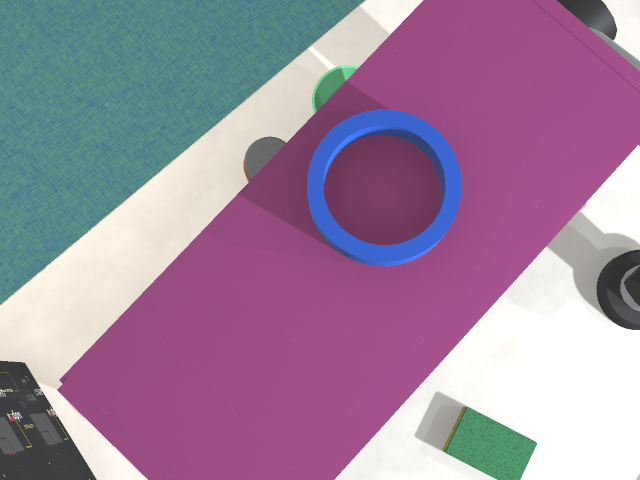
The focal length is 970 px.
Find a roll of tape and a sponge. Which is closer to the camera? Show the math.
Roll of tape: at (407, 132), depth ~ 61.1 cm
Sponge: at (489, 446), depth ~ 114.2 cm
Comparison: 61.1 < 114.2
Closer: roll of tape
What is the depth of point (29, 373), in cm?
118.2
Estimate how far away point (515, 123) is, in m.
0.630
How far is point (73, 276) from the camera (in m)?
1.208
